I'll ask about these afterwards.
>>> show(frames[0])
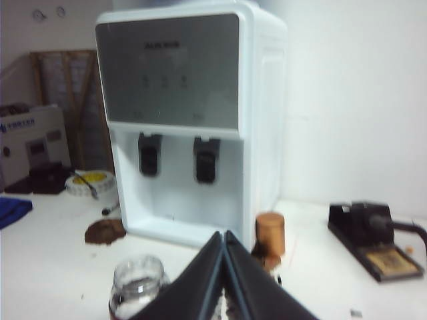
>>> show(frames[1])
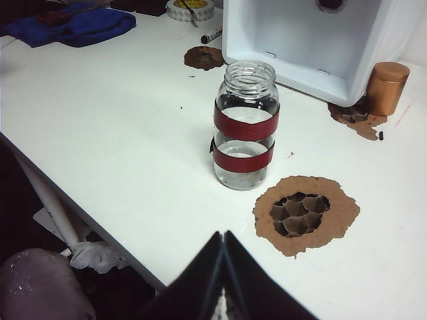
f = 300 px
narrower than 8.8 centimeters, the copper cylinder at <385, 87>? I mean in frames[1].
yes
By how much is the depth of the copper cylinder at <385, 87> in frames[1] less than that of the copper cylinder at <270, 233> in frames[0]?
6.5 centimeters
